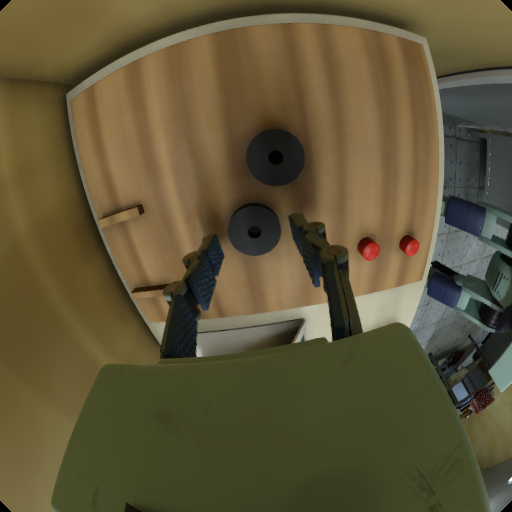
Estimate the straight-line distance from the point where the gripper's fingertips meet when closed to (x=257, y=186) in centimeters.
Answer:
6.0

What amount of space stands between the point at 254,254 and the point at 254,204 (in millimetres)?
49

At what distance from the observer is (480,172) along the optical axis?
0.828 meters

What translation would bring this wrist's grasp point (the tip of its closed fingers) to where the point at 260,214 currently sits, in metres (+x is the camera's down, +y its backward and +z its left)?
(-0.030, -0.019, -0.005)

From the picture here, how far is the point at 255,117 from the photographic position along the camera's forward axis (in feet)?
0.526

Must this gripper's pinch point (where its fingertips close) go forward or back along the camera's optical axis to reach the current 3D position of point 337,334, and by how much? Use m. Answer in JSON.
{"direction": "back", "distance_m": 0.101}

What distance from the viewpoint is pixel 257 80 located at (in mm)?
143

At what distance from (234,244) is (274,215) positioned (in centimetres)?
4.7

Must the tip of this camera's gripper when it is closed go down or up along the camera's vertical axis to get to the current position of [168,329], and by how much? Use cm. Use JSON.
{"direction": "down", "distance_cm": 4.2}

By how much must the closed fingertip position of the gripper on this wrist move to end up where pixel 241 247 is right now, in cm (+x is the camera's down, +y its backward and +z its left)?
(0.0, -3.5, 1.3)

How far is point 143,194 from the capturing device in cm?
19.1

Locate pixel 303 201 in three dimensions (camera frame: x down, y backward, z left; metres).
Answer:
(-0.052, -0.198, -0.046)

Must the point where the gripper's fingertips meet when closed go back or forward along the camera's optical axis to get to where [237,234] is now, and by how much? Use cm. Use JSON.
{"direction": "forward", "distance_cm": 2.9}

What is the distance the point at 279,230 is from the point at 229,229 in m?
0.047

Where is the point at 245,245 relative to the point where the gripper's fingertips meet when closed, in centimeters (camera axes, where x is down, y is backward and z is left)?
(-0.2, -3.4, 0.9)

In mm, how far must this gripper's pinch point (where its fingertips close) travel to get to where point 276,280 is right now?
83

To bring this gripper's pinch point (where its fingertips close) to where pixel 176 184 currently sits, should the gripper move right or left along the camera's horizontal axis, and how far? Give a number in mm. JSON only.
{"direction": "left", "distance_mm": 76}

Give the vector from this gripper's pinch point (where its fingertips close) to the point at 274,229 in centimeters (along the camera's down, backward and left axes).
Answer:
(-1.7, -2.6, -1.8)

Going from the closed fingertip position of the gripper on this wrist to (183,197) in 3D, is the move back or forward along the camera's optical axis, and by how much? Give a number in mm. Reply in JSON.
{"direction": "forward", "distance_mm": 24}

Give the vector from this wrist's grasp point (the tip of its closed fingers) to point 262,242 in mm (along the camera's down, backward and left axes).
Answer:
(-5, -33, -7)
